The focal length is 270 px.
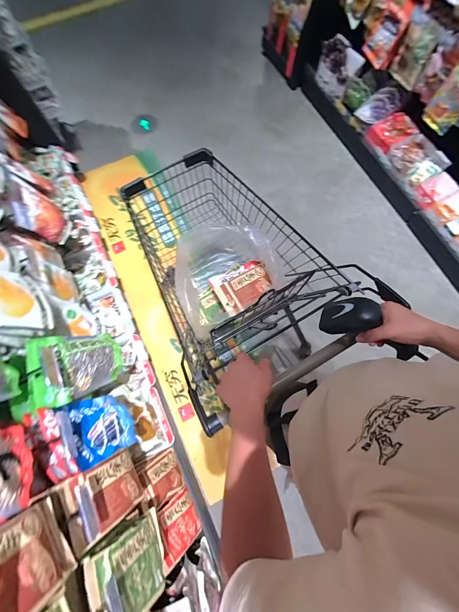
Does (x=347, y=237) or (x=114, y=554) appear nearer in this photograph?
(x=114, y=554)

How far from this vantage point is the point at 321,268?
0.718 meters

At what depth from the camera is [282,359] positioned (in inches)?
55.77

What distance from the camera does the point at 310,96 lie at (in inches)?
69.38

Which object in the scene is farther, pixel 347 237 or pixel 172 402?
pixel 347 237

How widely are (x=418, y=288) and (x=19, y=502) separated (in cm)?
182.2

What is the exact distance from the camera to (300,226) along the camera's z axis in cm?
161.6

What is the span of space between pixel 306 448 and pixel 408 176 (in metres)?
1.665

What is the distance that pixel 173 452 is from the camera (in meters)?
1.107

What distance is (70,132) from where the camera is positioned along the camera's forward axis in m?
1.802

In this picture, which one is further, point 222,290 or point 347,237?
point 347,237

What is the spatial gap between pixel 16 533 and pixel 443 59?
2052 mm

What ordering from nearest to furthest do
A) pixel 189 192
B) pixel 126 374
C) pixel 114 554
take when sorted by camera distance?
pixel 114 554 < pixel 189 192 < pixel 126 374

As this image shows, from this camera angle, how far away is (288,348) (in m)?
1.417

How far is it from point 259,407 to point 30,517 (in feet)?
1.446

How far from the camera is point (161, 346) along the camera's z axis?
1449mm

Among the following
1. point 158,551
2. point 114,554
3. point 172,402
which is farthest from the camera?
point 172,402

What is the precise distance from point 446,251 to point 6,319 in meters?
1.833

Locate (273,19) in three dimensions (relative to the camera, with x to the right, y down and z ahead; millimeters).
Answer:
(273, -1771, 1676)

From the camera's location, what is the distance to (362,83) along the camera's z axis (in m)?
1.581

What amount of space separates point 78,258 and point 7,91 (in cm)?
78.3

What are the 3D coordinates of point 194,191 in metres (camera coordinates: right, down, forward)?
(-0.132, -0.429, 1.012)

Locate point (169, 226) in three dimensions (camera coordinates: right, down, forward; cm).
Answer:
(-23.2, -31.1, 105.9)
